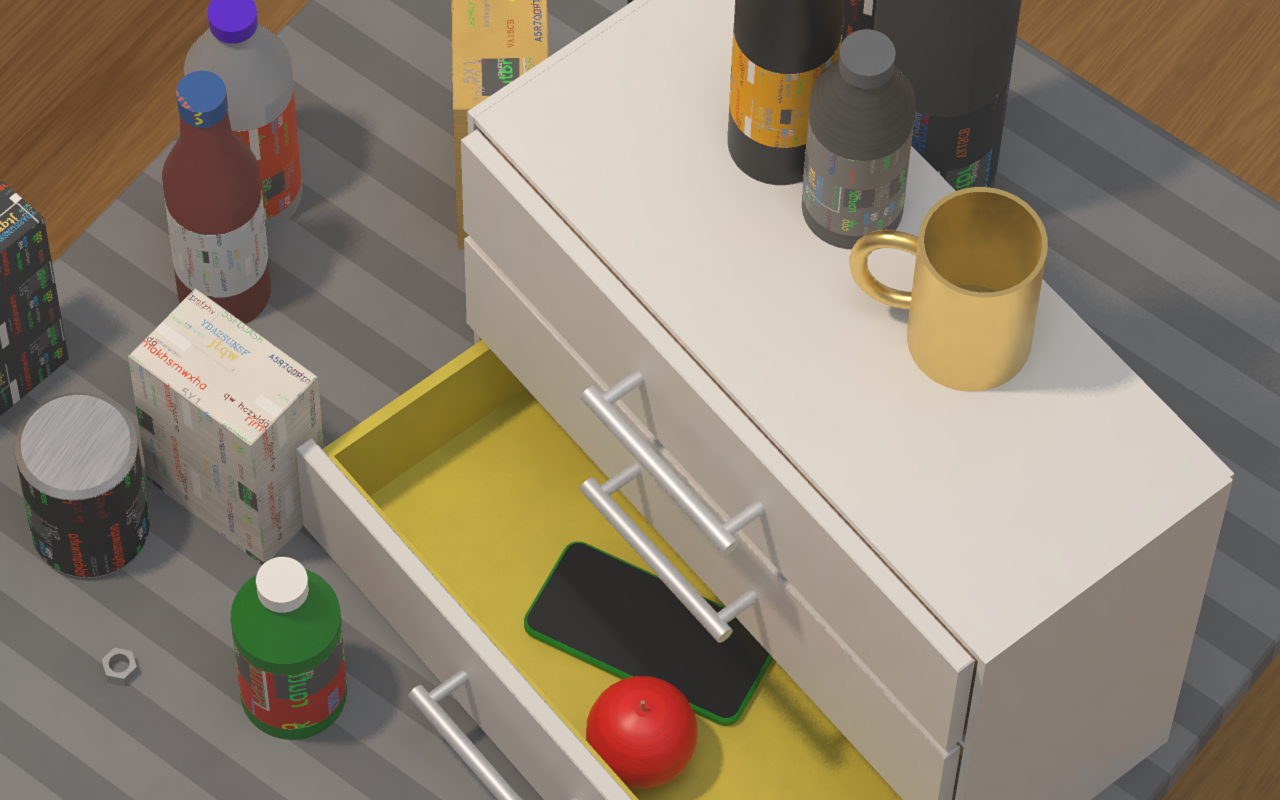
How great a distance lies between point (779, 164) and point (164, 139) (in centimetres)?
128.8

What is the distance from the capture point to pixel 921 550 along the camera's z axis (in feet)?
8.78

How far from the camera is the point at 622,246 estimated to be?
276.9cm

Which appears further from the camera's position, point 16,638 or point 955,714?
point 16,638

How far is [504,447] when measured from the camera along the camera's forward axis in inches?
121.04

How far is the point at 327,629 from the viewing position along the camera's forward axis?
2897 mm

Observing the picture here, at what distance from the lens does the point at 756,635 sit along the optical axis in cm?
288.6

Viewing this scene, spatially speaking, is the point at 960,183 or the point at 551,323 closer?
the point at 551,323

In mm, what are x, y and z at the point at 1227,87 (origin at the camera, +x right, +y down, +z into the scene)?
(480, -255, 4010)

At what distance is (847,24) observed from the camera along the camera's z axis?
3191 mm

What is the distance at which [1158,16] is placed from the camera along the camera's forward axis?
4043 millimetres

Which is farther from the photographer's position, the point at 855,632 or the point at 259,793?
the point at 259,793

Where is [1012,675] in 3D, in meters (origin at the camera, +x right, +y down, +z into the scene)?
(0.204, 0.151, 2.689)

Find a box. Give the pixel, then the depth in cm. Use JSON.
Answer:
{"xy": [225, 423], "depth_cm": 291.1}

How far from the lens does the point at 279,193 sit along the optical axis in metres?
3.13

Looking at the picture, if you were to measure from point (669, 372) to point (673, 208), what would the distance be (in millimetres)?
99

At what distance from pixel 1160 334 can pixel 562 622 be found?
43.8 centimetres

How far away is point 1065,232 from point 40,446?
2.246 ft
